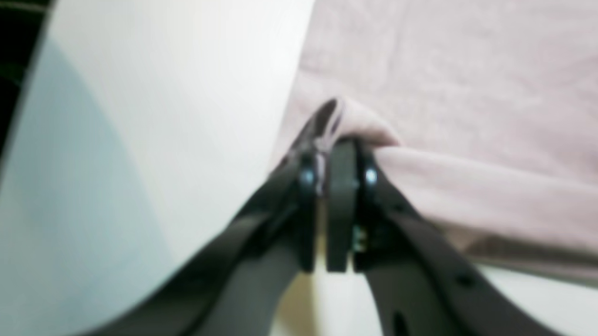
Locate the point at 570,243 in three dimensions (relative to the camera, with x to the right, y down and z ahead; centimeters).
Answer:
(14.9, 4.1, 16.0)

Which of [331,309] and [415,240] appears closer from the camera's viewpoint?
[415,240]

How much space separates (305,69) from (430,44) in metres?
0.078

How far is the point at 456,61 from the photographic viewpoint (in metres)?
0.187

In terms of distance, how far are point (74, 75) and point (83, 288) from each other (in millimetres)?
130

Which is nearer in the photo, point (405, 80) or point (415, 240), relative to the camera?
point (415, 240)

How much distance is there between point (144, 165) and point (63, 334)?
0.356ft

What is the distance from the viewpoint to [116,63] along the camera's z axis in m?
0.212

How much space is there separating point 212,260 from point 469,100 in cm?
17.7

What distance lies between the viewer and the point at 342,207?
97mm

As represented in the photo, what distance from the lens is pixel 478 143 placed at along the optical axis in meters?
0.180

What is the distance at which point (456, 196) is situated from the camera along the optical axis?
17.1 centimetres

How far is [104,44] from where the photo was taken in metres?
0.215

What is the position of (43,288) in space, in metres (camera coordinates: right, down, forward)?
(-0.150, 0.072, 0.199)

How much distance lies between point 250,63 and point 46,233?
0.524ft

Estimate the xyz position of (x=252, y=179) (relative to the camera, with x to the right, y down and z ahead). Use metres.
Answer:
(-0.027, 0.007, 0.193)

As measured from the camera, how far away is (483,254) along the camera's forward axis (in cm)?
16.8

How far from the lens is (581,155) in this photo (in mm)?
173

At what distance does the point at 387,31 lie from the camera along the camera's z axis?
7.67 inches

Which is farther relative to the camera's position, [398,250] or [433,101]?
[433,101]
